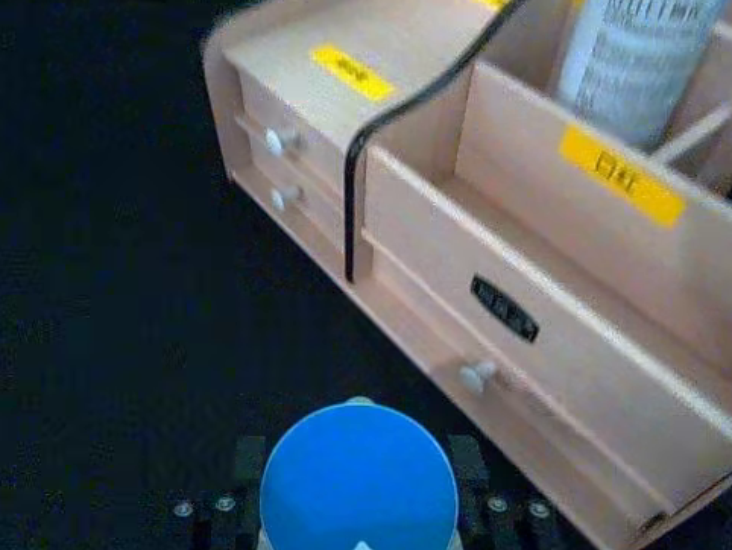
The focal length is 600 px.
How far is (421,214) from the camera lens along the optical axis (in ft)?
0.750

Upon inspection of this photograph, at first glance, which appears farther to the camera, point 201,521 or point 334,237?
point 334,237

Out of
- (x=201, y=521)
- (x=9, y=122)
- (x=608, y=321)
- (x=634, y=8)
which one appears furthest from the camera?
(x=9, y=122)

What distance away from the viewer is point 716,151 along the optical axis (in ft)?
0.819

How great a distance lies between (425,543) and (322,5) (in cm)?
27.2

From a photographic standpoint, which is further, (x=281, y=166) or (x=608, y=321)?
(x=281, y=166)

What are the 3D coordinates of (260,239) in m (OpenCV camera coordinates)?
(-0.058, -0.019, 0.322)

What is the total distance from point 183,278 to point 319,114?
11.3 centimetres

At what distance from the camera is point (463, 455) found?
0.503 ft

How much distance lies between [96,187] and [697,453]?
32.3cm

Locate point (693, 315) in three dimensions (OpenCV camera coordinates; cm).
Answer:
(11.8, 1.5, 22.3)

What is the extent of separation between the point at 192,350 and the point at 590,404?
0.568 feet

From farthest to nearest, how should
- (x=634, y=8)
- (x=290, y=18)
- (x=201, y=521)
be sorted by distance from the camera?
(x=290, y=18) > (x=634, y=8) > (x=201, y=521)

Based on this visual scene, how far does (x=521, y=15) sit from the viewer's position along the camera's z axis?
24.8 cm

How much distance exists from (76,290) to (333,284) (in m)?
0.132

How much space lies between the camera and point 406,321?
0.285 meters

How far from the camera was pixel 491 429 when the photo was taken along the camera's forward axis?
0.253 metres

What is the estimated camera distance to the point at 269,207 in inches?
12.97

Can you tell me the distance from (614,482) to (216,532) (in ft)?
0.516

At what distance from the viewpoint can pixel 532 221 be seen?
265 millimetres

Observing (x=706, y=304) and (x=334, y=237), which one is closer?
(x=706, y=304)

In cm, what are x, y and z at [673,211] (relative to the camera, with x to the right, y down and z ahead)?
(10.4, -2.1, 20.8)

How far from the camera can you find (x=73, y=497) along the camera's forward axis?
23.4 cm
